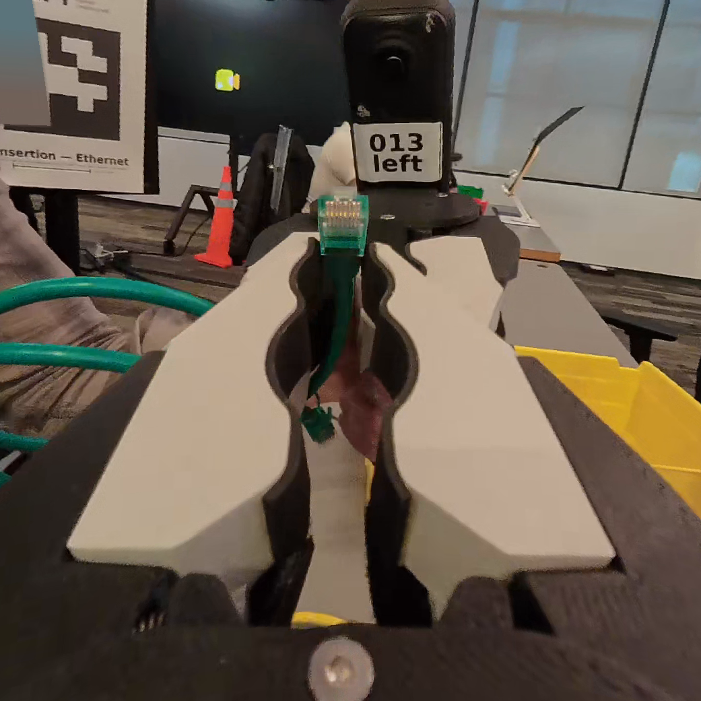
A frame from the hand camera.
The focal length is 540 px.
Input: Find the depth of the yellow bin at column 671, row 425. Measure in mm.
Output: 537 mm
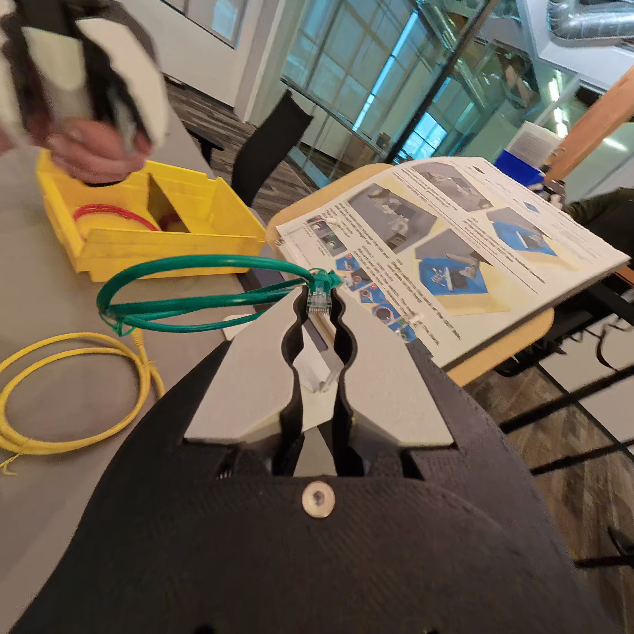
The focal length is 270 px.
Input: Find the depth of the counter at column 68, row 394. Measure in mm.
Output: 283 mm
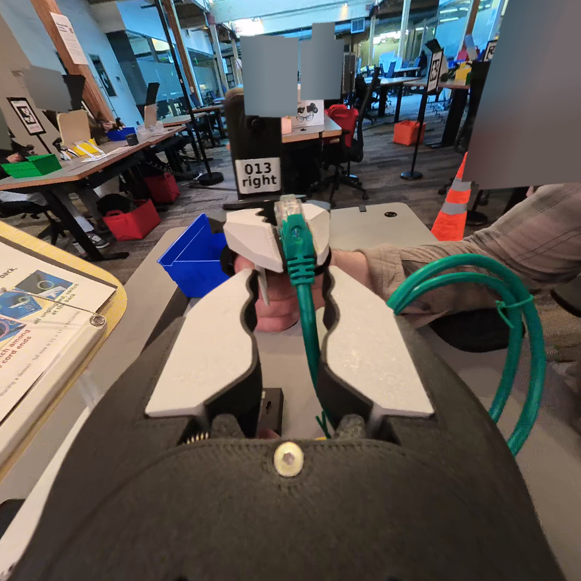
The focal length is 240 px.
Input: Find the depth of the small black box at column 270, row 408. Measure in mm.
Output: 308 mm
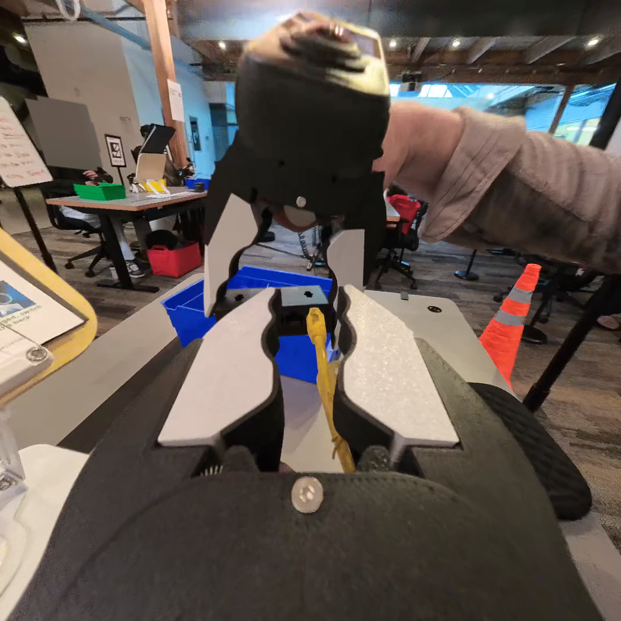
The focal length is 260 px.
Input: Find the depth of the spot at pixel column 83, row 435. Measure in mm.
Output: 333 mm
